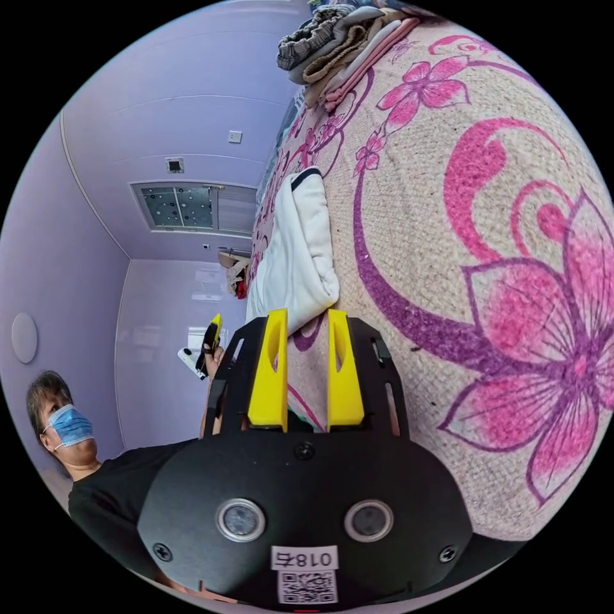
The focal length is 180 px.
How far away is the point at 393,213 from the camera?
0.105 m

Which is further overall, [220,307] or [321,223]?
[220,307]

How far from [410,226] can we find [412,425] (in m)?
0.117

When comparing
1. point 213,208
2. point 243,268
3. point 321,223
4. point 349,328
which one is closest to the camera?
point 349,328

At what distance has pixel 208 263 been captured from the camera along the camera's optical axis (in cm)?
249.0

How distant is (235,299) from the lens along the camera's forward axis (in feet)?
8.415

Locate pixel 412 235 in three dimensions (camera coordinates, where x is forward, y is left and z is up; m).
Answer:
(0.090, -0.061, 0.045)

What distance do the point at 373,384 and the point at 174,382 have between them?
2795 millimetres

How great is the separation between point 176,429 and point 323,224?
116.40 inches

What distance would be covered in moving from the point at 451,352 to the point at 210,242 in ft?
8.287

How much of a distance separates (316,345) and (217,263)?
2866 millimetres

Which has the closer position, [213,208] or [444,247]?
[444,247]

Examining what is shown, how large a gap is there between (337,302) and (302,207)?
0.439 feet

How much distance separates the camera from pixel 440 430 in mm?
64

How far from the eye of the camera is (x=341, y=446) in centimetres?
4.5

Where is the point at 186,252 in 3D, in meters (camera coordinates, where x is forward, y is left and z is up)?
(2.136, 1.740, 0.850)

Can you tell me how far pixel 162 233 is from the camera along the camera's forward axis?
1.653m

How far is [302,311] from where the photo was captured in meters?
0.182

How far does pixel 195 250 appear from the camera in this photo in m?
2.117

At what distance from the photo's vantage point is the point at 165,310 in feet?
6.894

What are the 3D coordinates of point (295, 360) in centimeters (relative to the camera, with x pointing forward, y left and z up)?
(24.6, 1.9, -6.6)

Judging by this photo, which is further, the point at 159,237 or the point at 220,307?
the point at 220,307

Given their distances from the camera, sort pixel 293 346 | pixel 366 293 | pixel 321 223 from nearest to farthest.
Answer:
pixel 366 293 < pixel 321 223 < pixel 293 346
